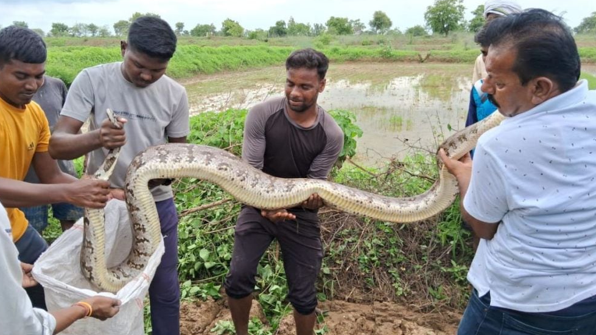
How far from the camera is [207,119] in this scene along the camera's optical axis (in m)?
7.64

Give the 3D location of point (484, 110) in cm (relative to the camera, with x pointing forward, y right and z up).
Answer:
(397, 167, 51)

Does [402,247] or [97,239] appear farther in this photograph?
[402,247]

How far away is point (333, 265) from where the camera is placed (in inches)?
189

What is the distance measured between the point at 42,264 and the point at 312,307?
6.35ft

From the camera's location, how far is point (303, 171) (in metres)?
3.60

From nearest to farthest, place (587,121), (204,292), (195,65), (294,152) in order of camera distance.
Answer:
(587,121) < (294,152) < (204,292) < (195,65)

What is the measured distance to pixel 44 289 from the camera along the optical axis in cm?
272

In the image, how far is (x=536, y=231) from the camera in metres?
1.98

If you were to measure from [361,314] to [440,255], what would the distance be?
47.6 inches

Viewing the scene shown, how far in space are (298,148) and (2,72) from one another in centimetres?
203

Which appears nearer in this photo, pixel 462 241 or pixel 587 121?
pixel 587 121

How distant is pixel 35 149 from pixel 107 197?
2.67 ft

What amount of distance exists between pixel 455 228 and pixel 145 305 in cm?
339

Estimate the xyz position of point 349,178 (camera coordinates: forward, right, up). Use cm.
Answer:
(590, 68, -15)

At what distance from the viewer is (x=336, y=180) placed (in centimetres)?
582

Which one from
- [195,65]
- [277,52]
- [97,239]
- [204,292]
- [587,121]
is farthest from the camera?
[277,52]

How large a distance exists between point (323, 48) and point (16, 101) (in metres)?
36.9

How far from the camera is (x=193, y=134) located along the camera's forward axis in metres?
7.10

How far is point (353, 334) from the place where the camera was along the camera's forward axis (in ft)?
13.2

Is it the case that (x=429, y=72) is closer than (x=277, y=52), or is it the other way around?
(x=429, y=72)

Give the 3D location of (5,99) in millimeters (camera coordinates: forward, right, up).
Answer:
(2696, -1801, 420)

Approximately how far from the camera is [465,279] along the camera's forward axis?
185 inches
